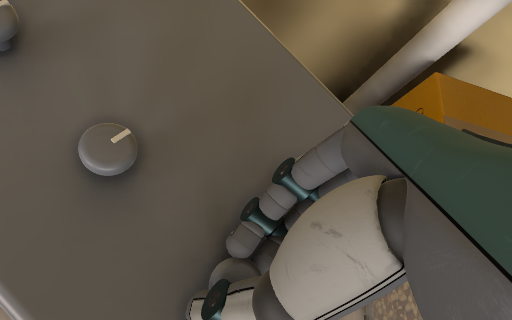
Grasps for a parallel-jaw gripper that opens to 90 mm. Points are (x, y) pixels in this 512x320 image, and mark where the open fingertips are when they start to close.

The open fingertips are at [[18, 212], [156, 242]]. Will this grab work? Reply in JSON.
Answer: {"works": false, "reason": "misses"}

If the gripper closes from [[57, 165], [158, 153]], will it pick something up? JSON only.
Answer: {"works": true}

